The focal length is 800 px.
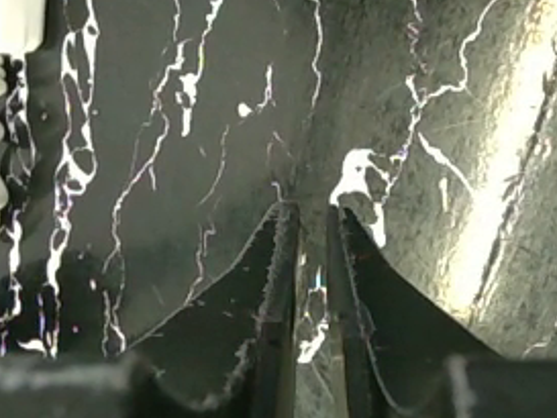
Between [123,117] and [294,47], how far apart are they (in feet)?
0.337

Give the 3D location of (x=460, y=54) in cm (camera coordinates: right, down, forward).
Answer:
(5.8, -5.0, 25.1)

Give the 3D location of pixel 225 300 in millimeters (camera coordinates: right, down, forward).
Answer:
(-7, 11, 104)

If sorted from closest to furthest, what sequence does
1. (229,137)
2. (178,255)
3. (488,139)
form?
1. (488,139)
2. (229,137)
3. (178,255)

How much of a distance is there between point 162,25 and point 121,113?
48 millimetres

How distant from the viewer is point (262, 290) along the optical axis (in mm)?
112

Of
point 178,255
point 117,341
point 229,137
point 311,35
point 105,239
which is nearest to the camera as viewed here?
point 117,341

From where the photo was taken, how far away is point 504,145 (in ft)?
0.813

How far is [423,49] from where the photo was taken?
0.259m

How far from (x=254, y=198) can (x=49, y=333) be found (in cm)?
16.4

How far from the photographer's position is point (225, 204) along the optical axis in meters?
0.329

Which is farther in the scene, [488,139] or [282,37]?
[282,37]

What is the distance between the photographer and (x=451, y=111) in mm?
257

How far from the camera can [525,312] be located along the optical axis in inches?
10.01

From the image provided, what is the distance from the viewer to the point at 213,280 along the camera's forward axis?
107mm

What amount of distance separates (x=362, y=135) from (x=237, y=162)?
6.1 cm

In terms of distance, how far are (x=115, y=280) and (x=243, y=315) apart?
0.289 m

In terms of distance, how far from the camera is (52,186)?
1.319 feet

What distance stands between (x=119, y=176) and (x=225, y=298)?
27.3cm

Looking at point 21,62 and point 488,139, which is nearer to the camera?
point 488,139

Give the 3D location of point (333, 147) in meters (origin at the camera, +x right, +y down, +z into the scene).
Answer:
(0.020, -0.022, 0.290)

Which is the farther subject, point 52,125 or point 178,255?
point 52,125

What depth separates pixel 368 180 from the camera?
282mm
